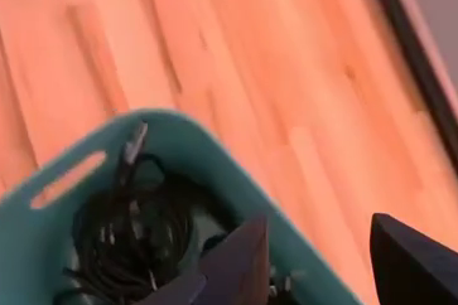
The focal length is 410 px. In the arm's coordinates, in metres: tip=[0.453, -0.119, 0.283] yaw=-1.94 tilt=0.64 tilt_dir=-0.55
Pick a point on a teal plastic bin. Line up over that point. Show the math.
Teal plastic bin: at (13, 252)
Going straight down, the gripper lands at: (257, 259)
Gap right in the picture ≈ -0.183 m
Gap up in the picture ≈ 0.002 m
Picture right, in the arm's axes = (cos(yaw), sin(yaw)) = (cos(-1.94), sin(-1.94)) = (-0.361, -0.933)
Picture up, in the arm's axes = (-sin(yaw), cos(yaw)) = (0.933, -0.361)
Move = gap right · picture right + gap up · picture up = -0.183 · (-0.361, -0.933) + 0.002 · (0.933, -0.361) = (0.068, 0.170) m
Target = tip + move = (0.453, -0.119) + (0.068, 0.170) = (0.521, 0.051) m
Distance to move = √(0.068² + 0.170²) = 0.183 m
Already lined up (within 0.02 m)? 0.183 ≥ 0.02, so no
